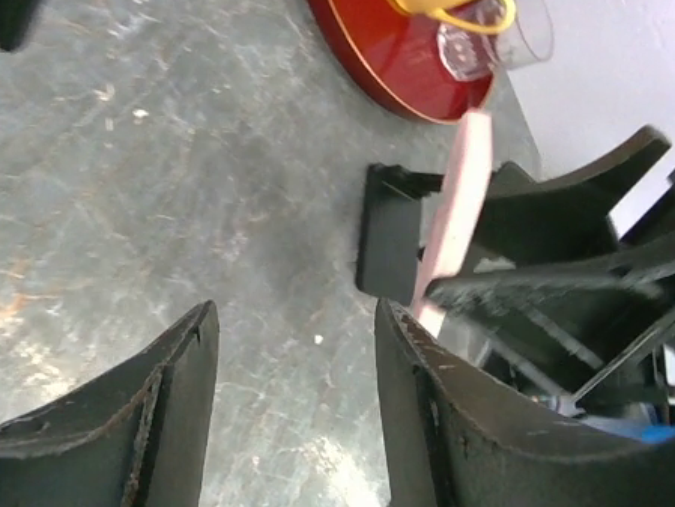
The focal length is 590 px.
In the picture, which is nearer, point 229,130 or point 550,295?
point 550,295

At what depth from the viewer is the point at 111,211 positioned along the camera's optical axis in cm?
33.3

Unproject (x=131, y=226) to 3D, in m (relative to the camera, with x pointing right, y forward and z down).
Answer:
(-0.122, 0.341, -0.016)

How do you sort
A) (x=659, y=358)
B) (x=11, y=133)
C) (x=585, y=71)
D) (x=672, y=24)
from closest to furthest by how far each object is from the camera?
(x=11, y=133) → (x=659, y=358) → (x=672, y=24) → (x=585, y=71)

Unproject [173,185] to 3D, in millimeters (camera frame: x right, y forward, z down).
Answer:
(-103, 365, -43)

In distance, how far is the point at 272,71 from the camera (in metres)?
0.441

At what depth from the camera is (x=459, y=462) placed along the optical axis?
0.071 meters

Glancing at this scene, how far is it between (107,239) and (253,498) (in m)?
0.191

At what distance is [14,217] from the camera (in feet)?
0.961

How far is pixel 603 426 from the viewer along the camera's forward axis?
0.543 meters

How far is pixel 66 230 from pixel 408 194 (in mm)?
305

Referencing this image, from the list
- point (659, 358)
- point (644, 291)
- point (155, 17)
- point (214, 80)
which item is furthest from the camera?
point (659, 358)

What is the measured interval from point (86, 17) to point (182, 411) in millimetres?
311

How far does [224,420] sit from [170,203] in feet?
0.463

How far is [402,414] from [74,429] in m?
0.059

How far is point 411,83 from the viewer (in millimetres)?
570

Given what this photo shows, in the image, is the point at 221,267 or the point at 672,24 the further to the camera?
the point at 672,24

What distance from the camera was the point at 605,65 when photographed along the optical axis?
712 millimetres

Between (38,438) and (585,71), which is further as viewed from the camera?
(585,71)

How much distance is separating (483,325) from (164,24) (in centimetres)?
27.4

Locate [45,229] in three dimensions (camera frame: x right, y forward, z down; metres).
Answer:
(-0.155, 0.304, -0.013)

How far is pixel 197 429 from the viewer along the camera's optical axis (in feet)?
0.385

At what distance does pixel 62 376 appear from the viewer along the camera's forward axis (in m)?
0.302
